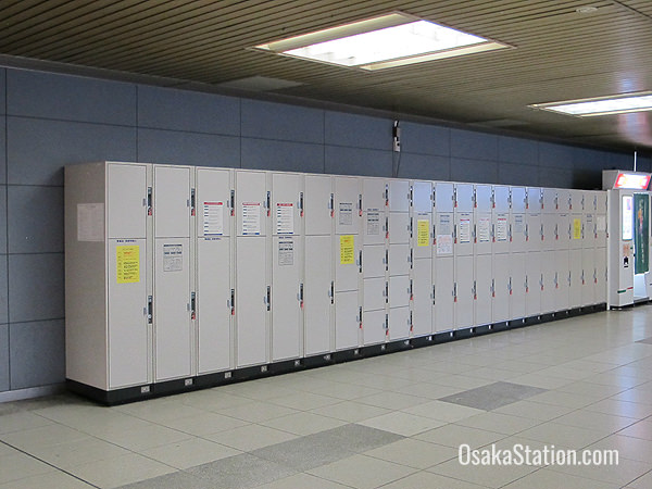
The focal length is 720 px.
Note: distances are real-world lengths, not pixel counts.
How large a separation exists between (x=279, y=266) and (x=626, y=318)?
7402 mm

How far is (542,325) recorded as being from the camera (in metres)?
11.7

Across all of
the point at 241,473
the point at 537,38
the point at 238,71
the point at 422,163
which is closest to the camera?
the point at 241,473

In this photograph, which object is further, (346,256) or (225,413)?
(346,256)

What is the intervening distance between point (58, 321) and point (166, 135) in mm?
2208

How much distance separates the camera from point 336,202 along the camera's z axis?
838 cm

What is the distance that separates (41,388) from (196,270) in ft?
5.97

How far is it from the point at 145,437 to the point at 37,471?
92 centimetres

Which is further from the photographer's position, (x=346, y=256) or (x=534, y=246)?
(x=534, y=246)

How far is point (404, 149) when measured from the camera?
10.4 meters

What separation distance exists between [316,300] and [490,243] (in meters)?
3.73

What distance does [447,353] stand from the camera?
30.0 ft

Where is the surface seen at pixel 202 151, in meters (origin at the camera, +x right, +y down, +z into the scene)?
(-1.36, -1.02, 7.98)

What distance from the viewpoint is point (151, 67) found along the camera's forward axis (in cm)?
709

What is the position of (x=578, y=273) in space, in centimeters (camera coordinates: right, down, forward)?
(451, 51, 1293)

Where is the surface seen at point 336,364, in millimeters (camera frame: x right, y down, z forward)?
(120, 1399, 8430)

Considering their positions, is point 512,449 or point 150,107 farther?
point 150,107

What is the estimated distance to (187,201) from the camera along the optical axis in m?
6.93

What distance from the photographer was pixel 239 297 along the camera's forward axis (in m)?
7.41

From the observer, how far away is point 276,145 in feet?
28.7

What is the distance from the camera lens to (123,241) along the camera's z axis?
6.50 meters

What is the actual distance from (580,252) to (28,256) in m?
9.68

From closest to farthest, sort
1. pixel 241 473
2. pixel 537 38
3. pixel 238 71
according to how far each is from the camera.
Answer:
pixel 241 473, pixel 537 38, pixel 238 71
